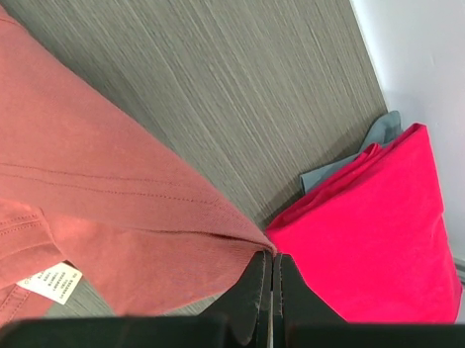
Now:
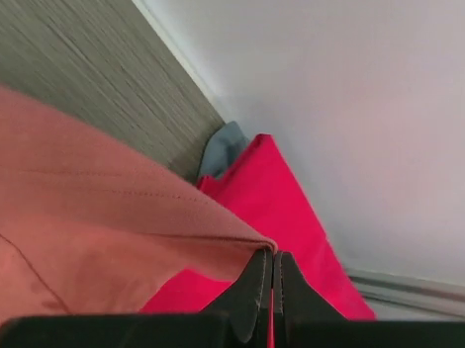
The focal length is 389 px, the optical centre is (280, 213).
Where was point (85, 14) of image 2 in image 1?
[328, 20]
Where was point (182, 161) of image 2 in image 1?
[355, 131]
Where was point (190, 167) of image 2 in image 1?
[359, 137]
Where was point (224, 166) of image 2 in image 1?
[381, 141]
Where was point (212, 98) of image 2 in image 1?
[384, 90]
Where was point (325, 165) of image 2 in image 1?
[454, 158]
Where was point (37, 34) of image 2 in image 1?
[301, 29]
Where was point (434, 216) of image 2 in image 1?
out of view
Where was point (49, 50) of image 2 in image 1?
[305, 40]
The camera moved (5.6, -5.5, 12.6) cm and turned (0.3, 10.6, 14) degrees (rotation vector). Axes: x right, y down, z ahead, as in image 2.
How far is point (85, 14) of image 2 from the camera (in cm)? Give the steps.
Match in image 1: (328, 20)
Lens distortion: small
Corrected for the turn = (328, 20) rotated by (-0.3, -10.6, -14) degrees = (208, 24)
Shift in x = 208 - 85 = 123 px
Pixels from centre = 208 - 280 = -72 px
Depth = (focal length × move right - pixels from centre × move ahead) / shift = (389 × 5.6 - (-72) × 12.6) / 123 = (2178.4 - (-907.2)) / 123 = 3085.6 / 123 = 25.1 cm
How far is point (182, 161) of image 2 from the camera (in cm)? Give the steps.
Match in image 1: (355, 131)
Lens distortion: small
Corrected for the turn = (355, 131) rotated by (-0.3, -10.6, -14) degrees = (261, 127)
Shift in x = 261 - 182 = 79 px
Pixels from centre = 261 - 280 = -19 px
Depth = (focal length × move right - pixels from centre × move ahead) / shift = (389 × 5.6 - (-19) × 12.6) / 79 = (2178.4 - (-239.4)) / 79 = 2417.8 / 79 = 30.6 cm
